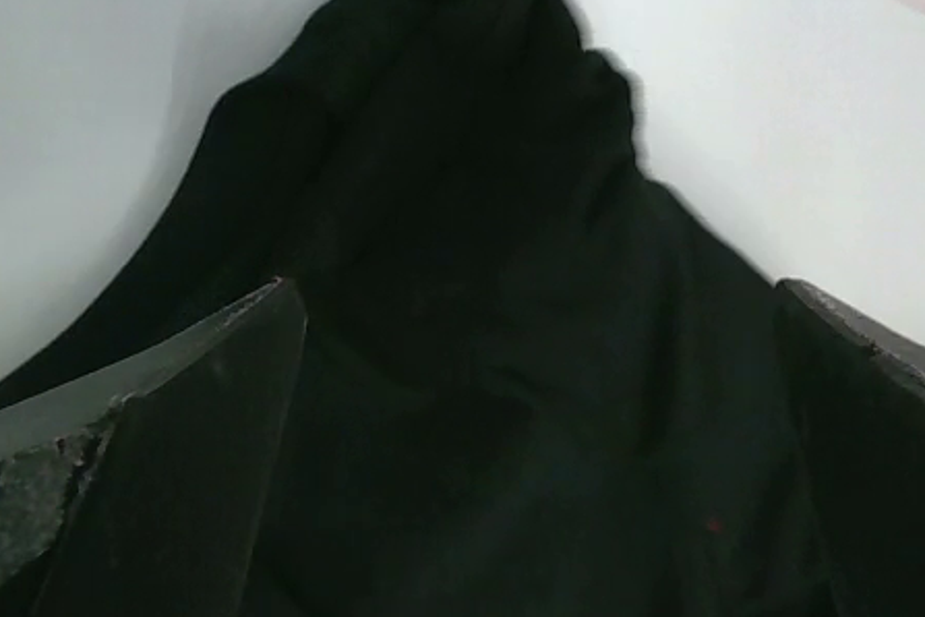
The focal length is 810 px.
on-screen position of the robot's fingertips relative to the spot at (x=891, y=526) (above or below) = Above.
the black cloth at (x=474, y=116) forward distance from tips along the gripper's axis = 2.7 inches.
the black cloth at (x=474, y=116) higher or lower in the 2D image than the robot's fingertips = Higher.
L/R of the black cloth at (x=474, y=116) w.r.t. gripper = Left.
